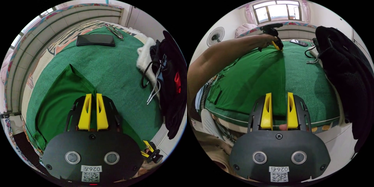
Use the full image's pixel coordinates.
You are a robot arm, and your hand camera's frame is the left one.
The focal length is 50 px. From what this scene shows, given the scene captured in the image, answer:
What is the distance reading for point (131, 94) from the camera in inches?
7.76

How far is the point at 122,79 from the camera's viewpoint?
20.2 centimetres

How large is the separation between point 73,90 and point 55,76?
135mm

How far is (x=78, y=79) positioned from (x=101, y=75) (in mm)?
90

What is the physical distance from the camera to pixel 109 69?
20.7 cm

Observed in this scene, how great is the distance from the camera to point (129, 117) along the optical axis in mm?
193

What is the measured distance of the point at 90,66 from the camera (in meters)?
0.214

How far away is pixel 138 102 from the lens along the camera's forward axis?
19.3 centimetres

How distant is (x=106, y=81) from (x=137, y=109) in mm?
183

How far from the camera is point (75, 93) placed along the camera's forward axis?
212mm

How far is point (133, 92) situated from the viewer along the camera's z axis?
197mm

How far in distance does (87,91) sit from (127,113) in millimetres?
185

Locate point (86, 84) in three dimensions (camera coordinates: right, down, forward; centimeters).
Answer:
(-3.1, -4.2, 20.7)

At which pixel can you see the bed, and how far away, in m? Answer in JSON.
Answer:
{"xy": [117, 74], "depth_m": 0.205}

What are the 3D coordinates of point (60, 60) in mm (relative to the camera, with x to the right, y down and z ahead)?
(-185, -188, 224)
